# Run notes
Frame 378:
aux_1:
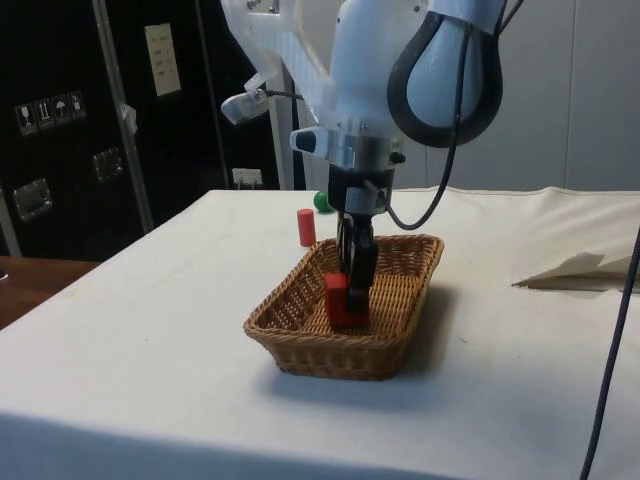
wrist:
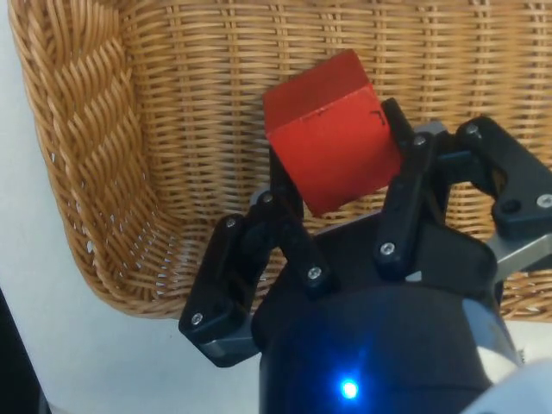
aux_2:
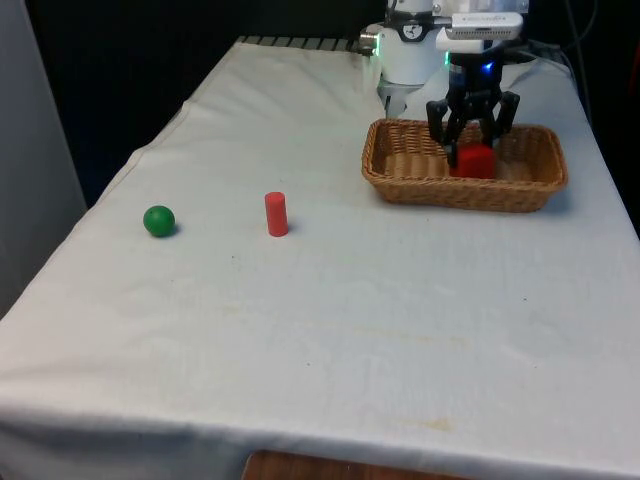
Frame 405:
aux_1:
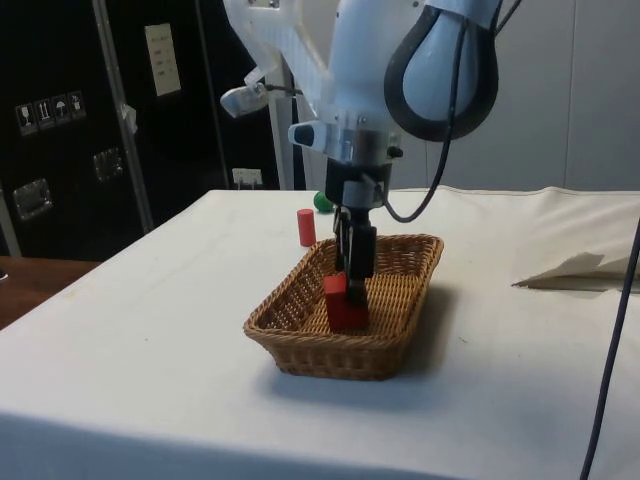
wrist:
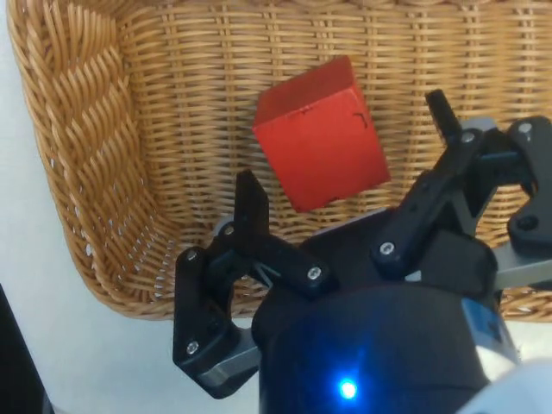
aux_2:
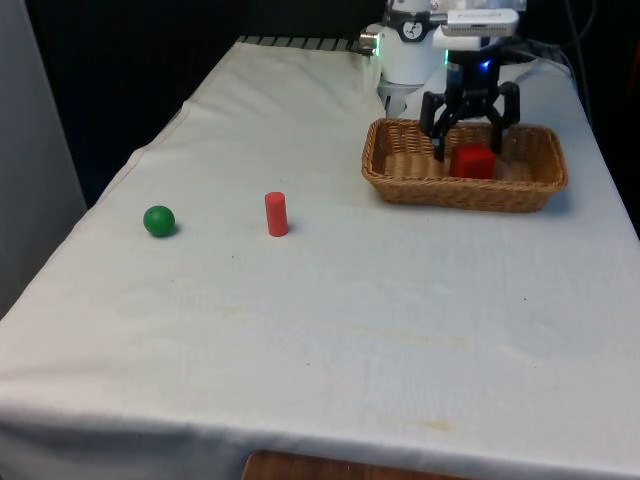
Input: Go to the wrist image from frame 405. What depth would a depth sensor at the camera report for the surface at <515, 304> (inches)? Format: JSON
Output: {"value_in": 11.5}
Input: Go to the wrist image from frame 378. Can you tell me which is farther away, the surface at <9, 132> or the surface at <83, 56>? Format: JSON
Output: {"value": "surface at <9, 132>"}
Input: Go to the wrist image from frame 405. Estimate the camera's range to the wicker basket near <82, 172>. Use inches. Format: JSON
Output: {"value_in": 10.2}
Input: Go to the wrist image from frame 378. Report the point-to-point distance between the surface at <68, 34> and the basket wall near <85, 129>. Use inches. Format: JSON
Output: {"value_in": 1.7}
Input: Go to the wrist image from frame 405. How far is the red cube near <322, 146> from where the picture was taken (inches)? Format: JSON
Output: {"value_in": 9.4}
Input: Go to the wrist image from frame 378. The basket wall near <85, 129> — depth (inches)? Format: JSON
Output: {"value_in": 9.8}
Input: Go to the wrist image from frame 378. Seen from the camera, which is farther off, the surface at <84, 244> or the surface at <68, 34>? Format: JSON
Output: {"value": "surface at <84, 244>"}
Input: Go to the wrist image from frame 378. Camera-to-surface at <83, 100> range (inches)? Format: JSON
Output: {"value_in": 9.7}
